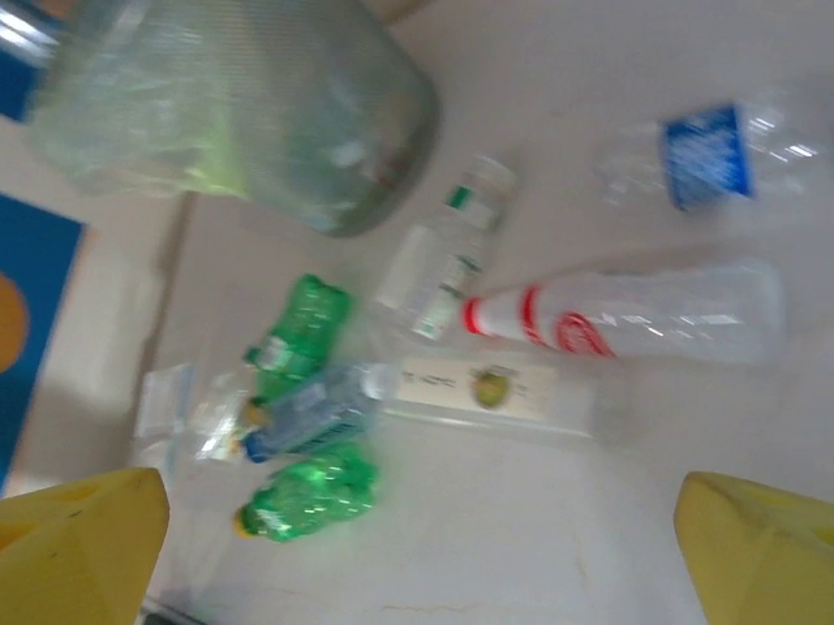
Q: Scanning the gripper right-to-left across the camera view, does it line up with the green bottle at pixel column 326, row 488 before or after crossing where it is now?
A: After
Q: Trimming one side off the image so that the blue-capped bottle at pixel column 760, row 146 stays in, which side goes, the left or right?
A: Left
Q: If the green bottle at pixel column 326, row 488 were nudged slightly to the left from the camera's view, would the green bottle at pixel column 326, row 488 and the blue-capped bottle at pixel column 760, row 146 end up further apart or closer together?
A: Further apart
